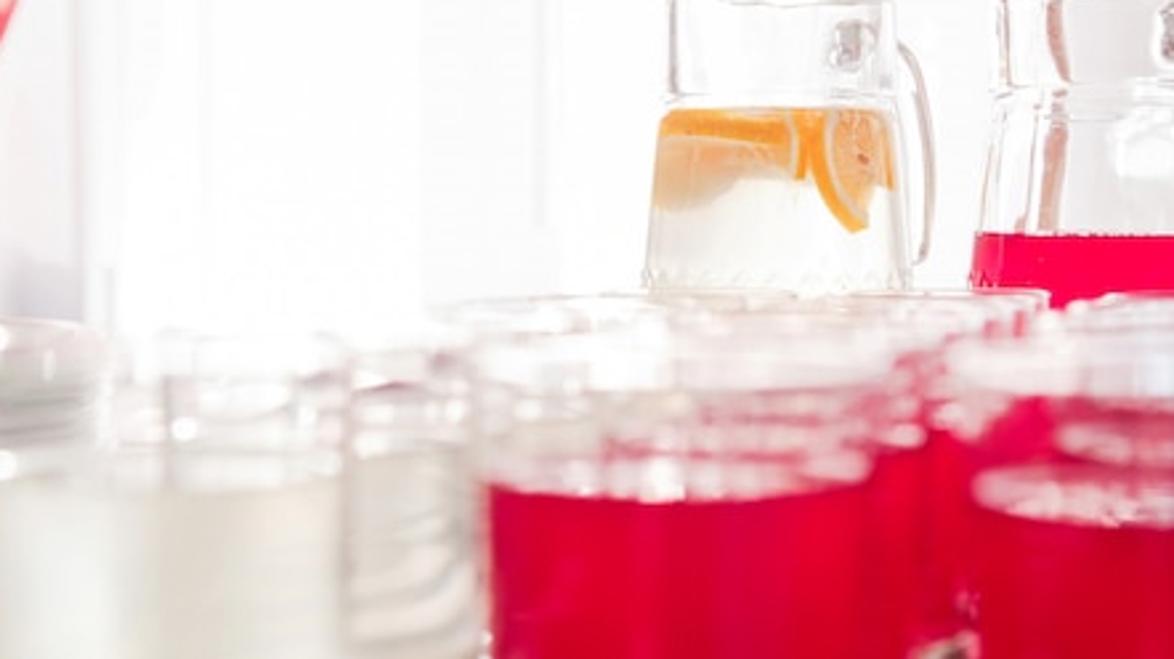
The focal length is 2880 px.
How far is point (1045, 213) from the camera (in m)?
1.257
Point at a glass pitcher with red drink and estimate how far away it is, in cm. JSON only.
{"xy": [1114, 115], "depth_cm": 125.9}
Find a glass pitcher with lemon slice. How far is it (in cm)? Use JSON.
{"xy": [784, 126], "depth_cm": 124.4}
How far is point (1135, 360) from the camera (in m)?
0.804
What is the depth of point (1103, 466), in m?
0.800
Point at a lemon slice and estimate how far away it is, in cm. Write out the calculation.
Position in the image: (721, 152)
Edge pixels: (657, 168), (795, 134)
Size in pixels = √((795 − 657)² + (168 − 134)²) = 142 px
Physical size ≈ 6.2 cm
Depth = focal length × physical size / size in pixels = 2880 × 6.2 / 142 = 125.7 cm
